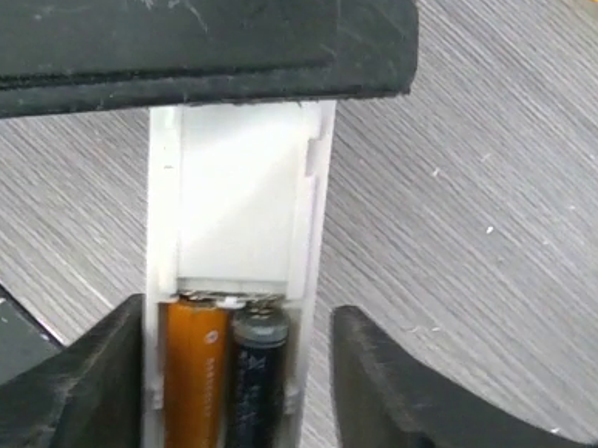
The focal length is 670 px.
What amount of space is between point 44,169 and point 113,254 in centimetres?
5.1

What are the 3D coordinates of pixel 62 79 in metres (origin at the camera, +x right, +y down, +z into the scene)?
(-0.031, -0.019, 0.087)

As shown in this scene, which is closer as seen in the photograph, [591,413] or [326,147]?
[326,147]

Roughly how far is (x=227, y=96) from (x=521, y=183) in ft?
0.766

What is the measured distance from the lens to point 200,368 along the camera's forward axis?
0.374 feet

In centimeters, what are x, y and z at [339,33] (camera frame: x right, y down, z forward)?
(0.5, -2.6, 9.3)

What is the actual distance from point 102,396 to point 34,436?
0.025 meters

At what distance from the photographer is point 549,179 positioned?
300 mm

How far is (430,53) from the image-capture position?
29.8cm

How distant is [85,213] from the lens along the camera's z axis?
0.301 metres

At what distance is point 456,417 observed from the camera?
0.275 feet

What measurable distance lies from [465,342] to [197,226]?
0.221 m

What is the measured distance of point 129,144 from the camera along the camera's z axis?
30.0 centimetres

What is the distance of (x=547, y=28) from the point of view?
11.70 inches

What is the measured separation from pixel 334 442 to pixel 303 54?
244 mm

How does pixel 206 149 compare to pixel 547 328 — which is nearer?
pixel 206 149

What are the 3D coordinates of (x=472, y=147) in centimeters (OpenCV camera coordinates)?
(7.5, -3.3, 29.9)

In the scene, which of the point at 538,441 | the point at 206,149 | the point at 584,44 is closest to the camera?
the point at 538,441

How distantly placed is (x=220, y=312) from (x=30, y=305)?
222 mm

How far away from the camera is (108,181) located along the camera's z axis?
30.0 cm

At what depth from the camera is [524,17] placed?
297mm

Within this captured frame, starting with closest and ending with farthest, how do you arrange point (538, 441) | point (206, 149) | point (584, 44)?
1. point (538, 441)
2. point (206, 149)
3. point (584, 44)

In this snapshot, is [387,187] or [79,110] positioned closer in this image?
[79,110]
